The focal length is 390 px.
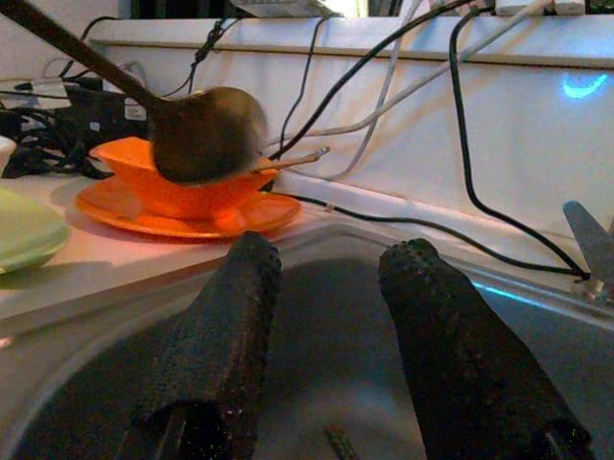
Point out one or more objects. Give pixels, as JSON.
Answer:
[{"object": "ladle", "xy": [206, 135]}]

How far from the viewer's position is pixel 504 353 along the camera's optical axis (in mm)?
63

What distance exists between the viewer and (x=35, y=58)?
0.68 m

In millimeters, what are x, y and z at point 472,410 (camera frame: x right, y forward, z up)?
(27, 62, -30)

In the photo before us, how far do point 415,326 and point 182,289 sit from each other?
0.21 metres

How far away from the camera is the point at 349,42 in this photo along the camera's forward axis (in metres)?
0.45

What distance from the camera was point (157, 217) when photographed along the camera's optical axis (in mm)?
369

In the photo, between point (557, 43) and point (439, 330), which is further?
point (557, 43)

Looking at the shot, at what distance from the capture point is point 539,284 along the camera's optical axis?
345mm

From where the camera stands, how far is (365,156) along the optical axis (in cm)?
48.7

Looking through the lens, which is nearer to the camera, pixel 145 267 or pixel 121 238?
pixel 145 267

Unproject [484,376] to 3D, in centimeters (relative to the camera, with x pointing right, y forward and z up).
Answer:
(2.9, 6.1, -2.4)

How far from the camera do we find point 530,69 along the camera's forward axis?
37.7cm

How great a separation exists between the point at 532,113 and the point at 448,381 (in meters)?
0.40

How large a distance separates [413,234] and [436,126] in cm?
12.5

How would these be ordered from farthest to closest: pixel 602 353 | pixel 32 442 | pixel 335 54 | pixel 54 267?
pixel 335 54
pixel 602 353
pixel 54 267
pixel 32 442

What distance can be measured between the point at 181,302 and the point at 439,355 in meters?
0.20

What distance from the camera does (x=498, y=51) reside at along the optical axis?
37.2 cm
